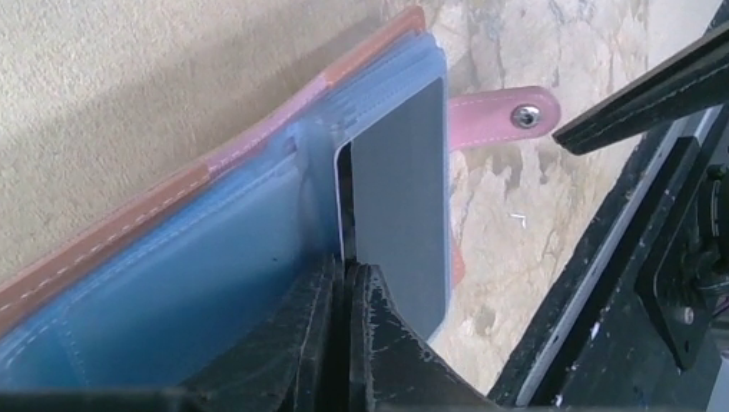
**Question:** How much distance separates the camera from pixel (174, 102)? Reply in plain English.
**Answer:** Depth: 16.2cm.

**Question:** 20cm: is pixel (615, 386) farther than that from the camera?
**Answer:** Yes.

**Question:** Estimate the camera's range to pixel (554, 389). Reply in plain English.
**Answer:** Roughly 27.6cm.

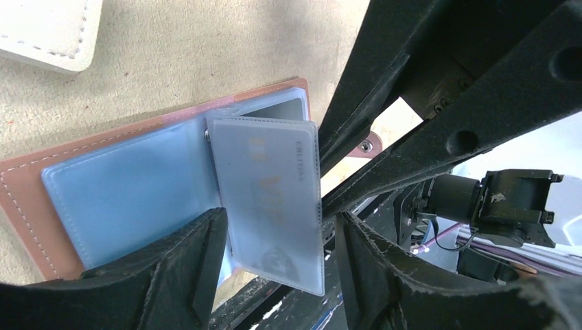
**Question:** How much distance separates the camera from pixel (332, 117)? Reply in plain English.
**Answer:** Depth: 11.7cm.

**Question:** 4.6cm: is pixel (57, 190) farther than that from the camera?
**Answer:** Yes.

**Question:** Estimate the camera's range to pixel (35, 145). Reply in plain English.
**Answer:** Roughly 10.3cm.

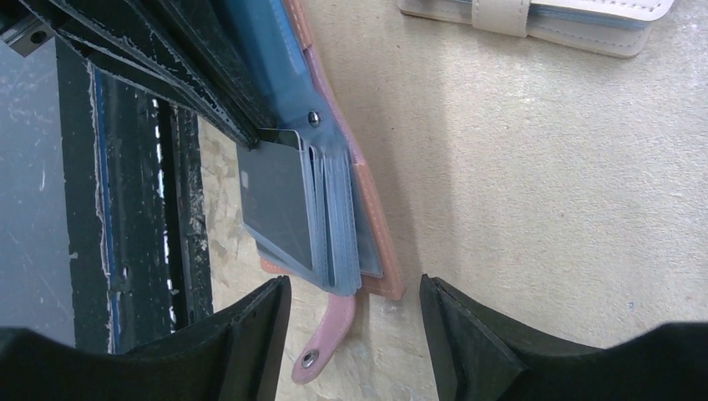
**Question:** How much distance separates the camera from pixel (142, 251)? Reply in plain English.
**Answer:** Depth: 25.9cm.

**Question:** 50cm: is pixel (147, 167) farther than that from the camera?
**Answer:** No.

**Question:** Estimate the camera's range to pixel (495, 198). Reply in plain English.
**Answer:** Roughly 16.1cm.

